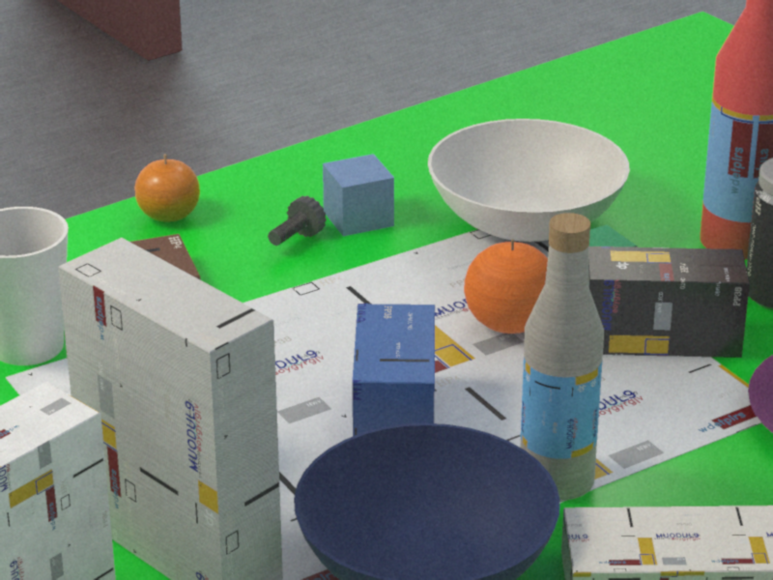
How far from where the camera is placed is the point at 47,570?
1.411 metres

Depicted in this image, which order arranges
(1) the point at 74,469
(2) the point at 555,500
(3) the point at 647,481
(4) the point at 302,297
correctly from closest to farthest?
1. (1) the point at 74,469
2. (2) the point at 555,500
3. (3) the point at 647,481
4. (4) the point at 302,297

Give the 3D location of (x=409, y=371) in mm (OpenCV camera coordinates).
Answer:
(18, 65, 1608)

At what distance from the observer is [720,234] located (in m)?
1.902

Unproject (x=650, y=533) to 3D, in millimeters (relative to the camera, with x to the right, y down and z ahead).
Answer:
(193, 177, 1483)

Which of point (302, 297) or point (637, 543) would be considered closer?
point (637, 543)

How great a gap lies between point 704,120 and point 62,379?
0.790 meters

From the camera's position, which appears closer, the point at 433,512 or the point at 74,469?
the point at 74,469

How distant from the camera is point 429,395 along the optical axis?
160.1cm

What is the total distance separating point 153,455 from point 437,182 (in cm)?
54.9

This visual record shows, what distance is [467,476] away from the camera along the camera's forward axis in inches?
61.51

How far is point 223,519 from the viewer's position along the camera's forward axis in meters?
1.425

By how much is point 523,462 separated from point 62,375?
1.425ft

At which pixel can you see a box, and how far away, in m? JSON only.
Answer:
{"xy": [393, 365], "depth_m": 1.615}

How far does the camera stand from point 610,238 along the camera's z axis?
6.056ft

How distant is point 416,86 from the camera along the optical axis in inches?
150.41

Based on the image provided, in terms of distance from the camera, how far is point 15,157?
140.76 inches

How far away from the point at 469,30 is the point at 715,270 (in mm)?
2360

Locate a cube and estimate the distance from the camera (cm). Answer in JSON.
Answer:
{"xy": [358, 194], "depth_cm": 192.8}
